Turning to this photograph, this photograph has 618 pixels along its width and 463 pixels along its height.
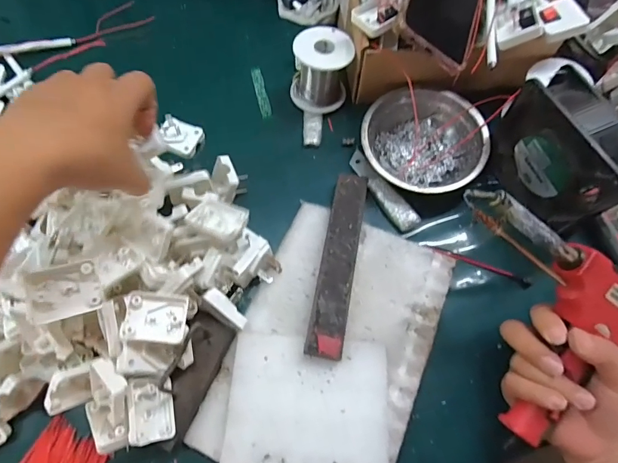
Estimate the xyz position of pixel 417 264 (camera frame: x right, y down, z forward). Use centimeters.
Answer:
(10.5, 3.2, 41.2)

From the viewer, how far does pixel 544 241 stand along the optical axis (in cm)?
30.4

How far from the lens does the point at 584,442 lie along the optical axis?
0.34 m

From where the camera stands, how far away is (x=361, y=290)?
0.40 meters

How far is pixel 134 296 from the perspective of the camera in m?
0.33

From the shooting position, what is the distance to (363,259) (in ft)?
1.36

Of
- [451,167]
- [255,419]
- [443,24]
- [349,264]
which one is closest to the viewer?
[255,419]

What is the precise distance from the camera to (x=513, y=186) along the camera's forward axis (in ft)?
1.44

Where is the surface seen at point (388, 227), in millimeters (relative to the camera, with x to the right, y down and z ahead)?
(82, -4, 441)

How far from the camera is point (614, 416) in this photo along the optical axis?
1.055 feet

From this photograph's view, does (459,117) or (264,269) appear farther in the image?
(459,117)

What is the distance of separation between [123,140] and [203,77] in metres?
0.28

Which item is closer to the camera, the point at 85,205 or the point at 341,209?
the point at 85,205

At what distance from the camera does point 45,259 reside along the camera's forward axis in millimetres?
311

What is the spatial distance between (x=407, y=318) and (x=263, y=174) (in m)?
0.22

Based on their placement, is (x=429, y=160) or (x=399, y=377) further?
(x=429, y=160)

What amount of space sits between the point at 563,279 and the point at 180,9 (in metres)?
0.54

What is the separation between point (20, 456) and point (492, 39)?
584 mm

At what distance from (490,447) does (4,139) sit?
0.41 meters

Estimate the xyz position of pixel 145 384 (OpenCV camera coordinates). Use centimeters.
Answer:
(-13.6, 12.7, 33.7)

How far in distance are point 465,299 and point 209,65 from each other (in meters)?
0.41

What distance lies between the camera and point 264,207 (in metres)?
0.45

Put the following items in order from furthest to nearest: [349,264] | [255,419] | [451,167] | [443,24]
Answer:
[443,24], [451,167], [349,264], [255,419]
